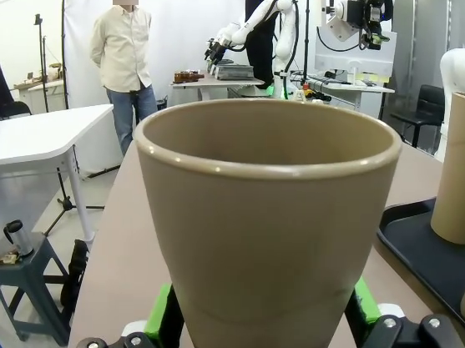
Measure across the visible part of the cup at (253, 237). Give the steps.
Actual size ~ 5.8 cm
Edge pixels: (157, 237), (374, 237)
Size in the image = 374 - 157 = 217 px
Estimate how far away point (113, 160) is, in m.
2.461
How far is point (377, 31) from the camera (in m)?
0.539
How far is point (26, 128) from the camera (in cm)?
76.7
